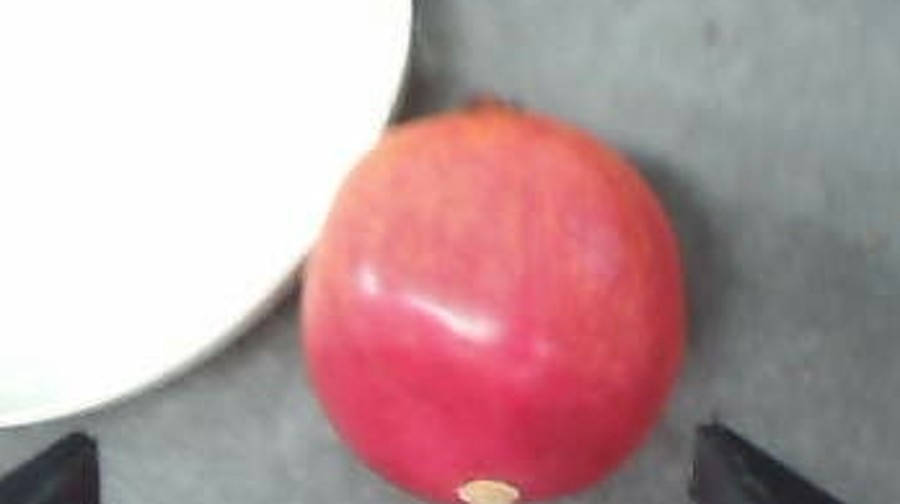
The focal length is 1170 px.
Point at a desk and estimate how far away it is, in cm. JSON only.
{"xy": [888, 166], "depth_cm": 26.3}
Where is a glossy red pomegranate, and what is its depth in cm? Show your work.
Pixel: (495, 306)
Edges: (411, 493), (581, 130)
Size in the image = √((581 − 411)² + (493 − 130)²) = 401 px
Physical size ≈ 7.7 cm
Depth = focal length × physical size ÷ size in the image = 1170 × 7.7 ÷ 401 = 22.5 cm
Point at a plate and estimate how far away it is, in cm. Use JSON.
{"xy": [73, 102], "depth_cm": 35.6}
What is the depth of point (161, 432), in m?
0.293
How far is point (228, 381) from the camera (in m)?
0.294
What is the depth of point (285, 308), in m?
0.298
